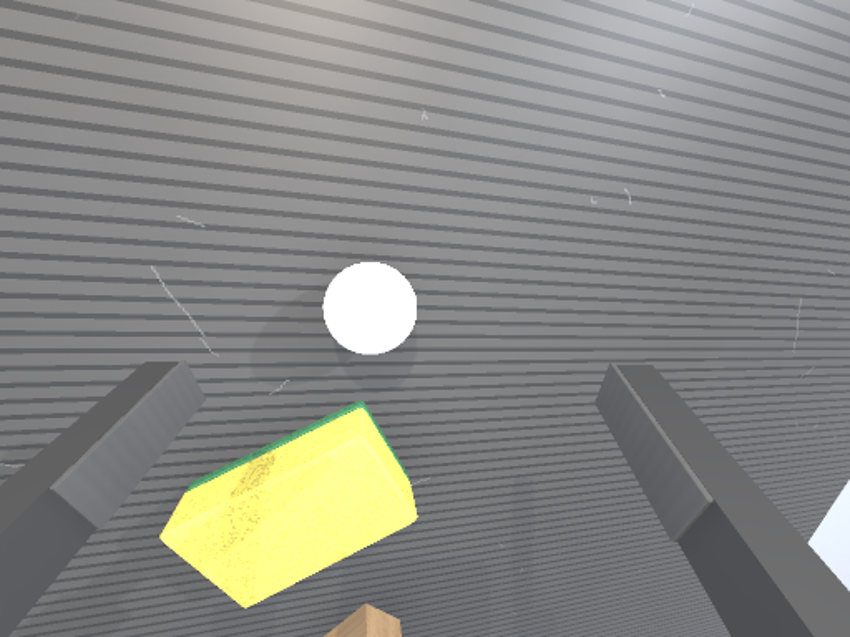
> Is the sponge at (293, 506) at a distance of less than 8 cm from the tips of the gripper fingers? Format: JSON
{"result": false}
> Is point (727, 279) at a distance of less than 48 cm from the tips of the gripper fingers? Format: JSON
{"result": true}
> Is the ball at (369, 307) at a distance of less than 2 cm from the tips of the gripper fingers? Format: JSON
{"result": false}
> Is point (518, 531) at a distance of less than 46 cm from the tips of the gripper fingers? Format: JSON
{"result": true}
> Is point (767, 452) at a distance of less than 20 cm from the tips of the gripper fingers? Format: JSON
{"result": false}
